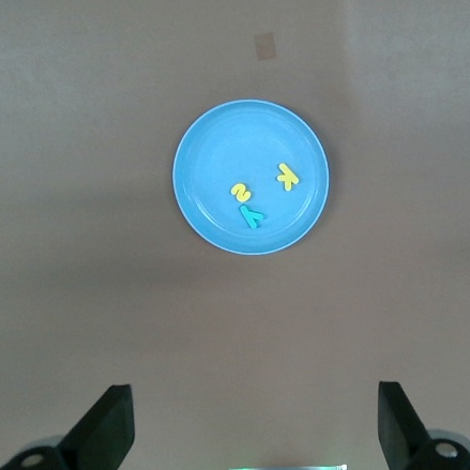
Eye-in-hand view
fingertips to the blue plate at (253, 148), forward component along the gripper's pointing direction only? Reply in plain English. Depth-wise, along the approach, the blue plate at (253, 148) lies in front of the fingers by 38.3 cm.
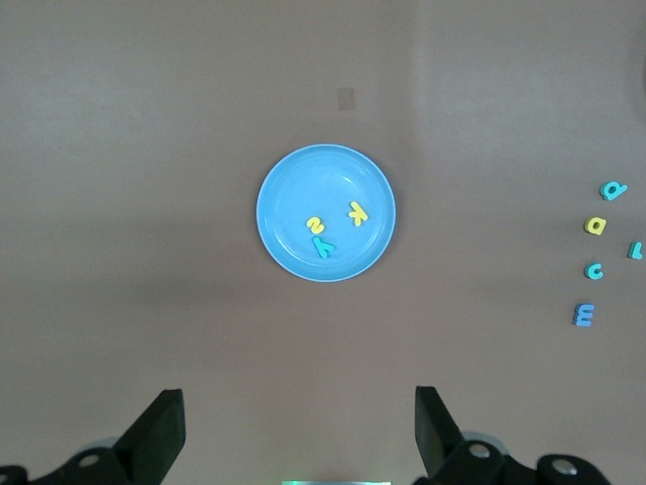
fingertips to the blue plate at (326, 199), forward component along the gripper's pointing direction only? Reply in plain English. Depth-wise, along the approach, the blue plate at (326, 199) lies in front of the fingers by 41.7 cm.
